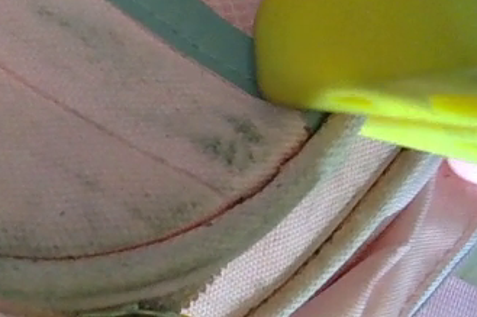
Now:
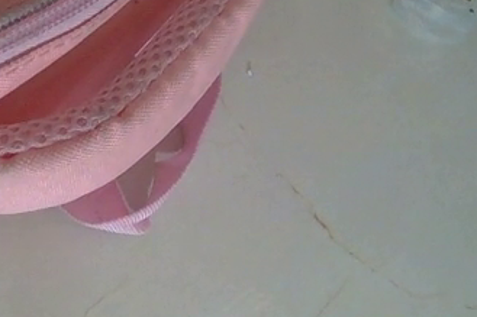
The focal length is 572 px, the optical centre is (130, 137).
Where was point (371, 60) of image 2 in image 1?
out of view
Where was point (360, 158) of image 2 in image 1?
out of view
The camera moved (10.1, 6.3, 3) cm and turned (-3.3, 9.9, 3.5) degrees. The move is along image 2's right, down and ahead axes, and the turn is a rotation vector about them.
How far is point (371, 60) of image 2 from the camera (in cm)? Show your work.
Same point in image 1: out of view, so can't triangulate
Depth by eye ≈ 25.6 cm
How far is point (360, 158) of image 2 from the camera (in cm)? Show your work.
Same point in image 1: out of view, so can't triangulate
Depth by eye ≈ 24.6 cm
